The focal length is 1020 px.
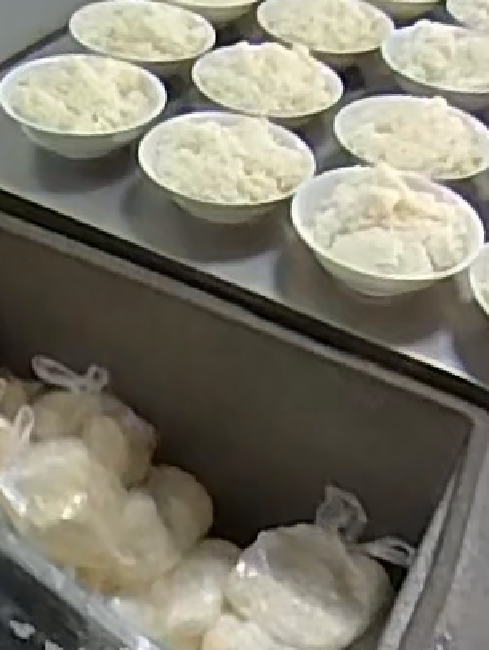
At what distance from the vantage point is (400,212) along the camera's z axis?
941 millimetres

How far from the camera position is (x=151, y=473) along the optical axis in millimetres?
1067

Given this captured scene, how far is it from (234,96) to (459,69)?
288 millimetres

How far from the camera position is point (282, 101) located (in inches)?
44.55

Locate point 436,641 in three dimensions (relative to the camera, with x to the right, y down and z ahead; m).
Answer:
(0.132, 0.217, 0.716)

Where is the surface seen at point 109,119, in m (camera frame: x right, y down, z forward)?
(-0.139, -0.212, 1.040)

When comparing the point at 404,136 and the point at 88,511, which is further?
the point at 404,136

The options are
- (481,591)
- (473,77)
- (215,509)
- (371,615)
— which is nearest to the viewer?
(481,591)

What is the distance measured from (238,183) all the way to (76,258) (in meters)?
0.171

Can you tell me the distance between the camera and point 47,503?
92.1cm

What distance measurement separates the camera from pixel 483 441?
0.842 m

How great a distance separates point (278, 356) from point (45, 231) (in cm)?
26.8

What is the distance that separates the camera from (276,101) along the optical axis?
112.6 centimetres

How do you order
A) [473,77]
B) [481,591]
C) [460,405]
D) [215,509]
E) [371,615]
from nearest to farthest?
[481,591] → [460,405] → [371,615] → [215,509] → [473,77]

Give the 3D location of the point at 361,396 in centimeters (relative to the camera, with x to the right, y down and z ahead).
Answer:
(10.1, 6.1, 89.3)

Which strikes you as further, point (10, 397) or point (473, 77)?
point (473, 77)

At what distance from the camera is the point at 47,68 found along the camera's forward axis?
107.8 cm

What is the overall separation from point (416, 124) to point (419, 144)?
1.10 inches

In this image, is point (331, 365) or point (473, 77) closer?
point (331, 365)

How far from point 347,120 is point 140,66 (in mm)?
252

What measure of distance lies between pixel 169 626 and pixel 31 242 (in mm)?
384

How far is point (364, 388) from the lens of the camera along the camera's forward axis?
2.919ft

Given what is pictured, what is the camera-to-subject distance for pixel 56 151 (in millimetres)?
1052
